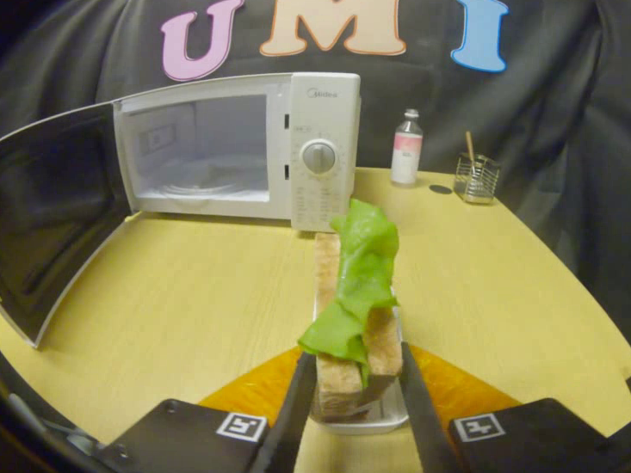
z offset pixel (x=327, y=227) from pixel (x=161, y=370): 0.186 m
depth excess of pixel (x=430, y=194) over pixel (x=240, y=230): 0.146 m
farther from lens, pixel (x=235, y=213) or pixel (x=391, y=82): Pixel (x=391, y=82)
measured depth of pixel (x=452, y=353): 0.222 m
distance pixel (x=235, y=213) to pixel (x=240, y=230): 0.033 m
